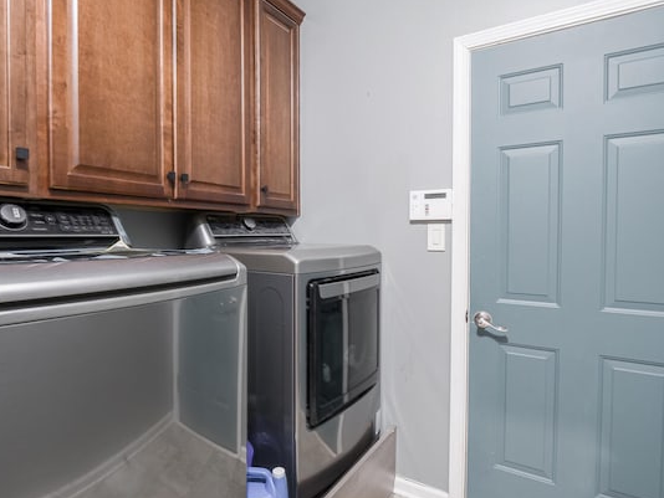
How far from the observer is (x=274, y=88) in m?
2.10

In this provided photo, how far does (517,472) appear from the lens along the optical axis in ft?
5.97

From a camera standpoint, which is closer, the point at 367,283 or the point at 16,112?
the point at 16,112

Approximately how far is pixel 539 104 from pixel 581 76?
17 centimetres

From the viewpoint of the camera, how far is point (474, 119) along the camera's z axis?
6.10ft

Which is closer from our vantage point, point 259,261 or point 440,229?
point 259,261

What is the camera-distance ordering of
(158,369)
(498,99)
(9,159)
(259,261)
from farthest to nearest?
(498,99)
(259,261)
(9,159)
(158,369)

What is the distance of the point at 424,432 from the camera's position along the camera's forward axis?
2012 millimetres

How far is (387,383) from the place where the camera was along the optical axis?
6.90 ft

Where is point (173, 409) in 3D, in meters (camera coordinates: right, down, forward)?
(-0.38, 0.38, 0.96)

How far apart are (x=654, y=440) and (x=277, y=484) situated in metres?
1.38

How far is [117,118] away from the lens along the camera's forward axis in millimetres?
1342

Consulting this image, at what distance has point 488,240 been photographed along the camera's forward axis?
72.9 inches

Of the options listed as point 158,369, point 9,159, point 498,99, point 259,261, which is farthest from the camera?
point 498,99

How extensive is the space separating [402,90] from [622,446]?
1.74m

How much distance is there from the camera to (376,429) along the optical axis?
6.86 ft

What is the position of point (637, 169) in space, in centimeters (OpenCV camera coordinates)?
(112, -29, 158)

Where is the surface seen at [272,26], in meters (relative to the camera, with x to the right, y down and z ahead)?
(-0.31, -1.14, 2.07)

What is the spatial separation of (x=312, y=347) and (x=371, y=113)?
1.24m

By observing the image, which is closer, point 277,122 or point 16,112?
point 16,112

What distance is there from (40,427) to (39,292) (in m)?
0.24

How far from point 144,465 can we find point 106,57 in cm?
123

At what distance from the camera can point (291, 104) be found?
2.24 metres
